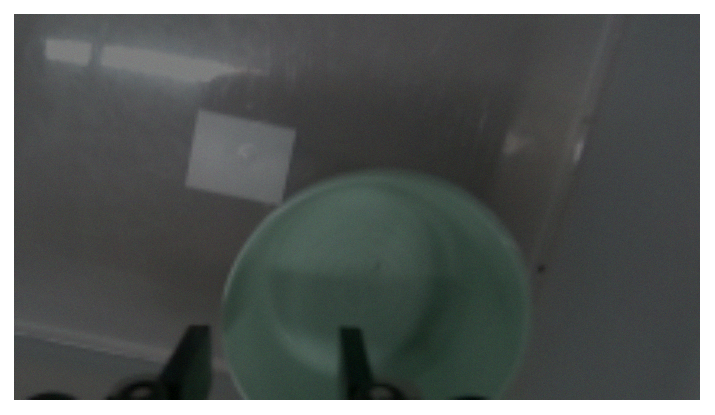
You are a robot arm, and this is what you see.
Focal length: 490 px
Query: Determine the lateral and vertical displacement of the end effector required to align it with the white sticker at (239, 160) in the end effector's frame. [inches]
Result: 0.8 inches left; 2.7 inches up
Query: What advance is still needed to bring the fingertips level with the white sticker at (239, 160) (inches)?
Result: 2.7 inches
